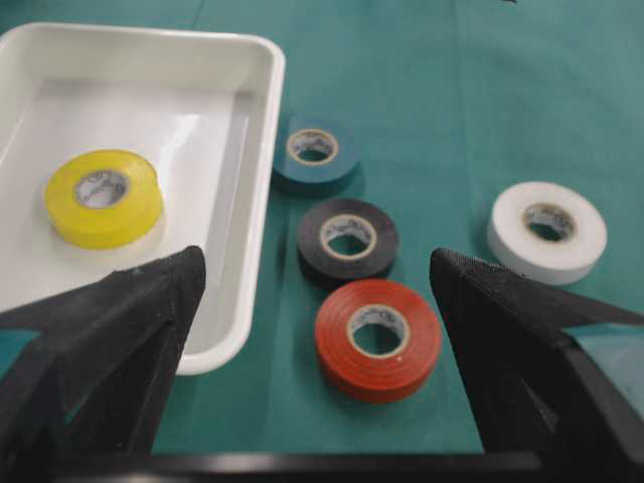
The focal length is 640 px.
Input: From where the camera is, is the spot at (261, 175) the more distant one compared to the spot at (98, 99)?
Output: no
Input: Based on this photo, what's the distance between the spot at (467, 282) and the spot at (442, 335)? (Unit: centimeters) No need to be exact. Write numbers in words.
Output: twenty-seven centimetres
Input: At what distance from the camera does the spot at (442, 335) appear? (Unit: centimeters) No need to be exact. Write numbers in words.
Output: forty centimetres
